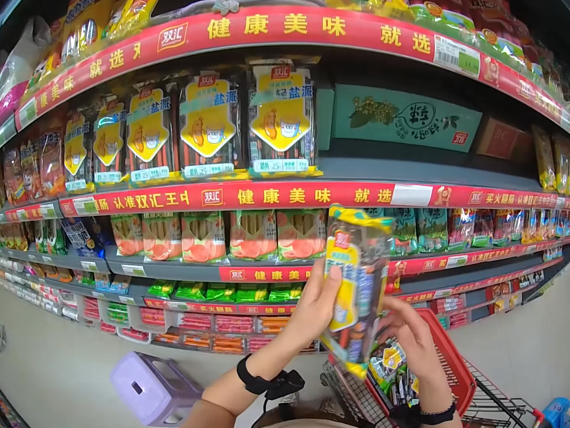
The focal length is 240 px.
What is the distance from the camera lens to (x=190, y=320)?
919 millimetres

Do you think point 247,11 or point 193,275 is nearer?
point 247,11

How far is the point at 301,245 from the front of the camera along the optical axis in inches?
21.20

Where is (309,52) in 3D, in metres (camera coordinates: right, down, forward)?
(0.033, -0.248, 0.305)

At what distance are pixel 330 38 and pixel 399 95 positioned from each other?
263 mm

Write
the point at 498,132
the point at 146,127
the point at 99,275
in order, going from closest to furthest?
the point at 146,127, the point at 498,132, the point at 99,275

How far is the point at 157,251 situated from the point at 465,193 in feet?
2.299

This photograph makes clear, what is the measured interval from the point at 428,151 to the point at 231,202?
452mm

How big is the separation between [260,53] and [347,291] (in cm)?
35.3

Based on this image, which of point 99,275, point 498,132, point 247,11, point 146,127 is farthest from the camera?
point 99,275

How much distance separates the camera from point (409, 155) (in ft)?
1.612

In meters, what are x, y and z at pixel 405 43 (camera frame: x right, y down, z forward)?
(0.132, -0.195, 0.195)

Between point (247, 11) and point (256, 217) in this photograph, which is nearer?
point (247, 11)

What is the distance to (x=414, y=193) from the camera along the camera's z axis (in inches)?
14.56

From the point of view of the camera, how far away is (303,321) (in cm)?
27.1

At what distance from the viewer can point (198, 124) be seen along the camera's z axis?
33.8 cm

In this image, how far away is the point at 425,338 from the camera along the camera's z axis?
244mm

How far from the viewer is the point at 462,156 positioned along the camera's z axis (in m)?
0.469

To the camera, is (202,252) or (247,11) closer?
(247,11)

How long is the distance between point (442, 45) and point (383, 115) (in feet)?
0.769

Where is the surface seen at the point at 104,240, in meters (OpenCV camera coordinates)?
(-0.549, 0.073, 0.573)

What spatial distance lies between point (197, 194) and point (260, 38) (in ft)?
0.842

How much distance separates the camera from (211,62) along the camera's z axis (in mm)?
319
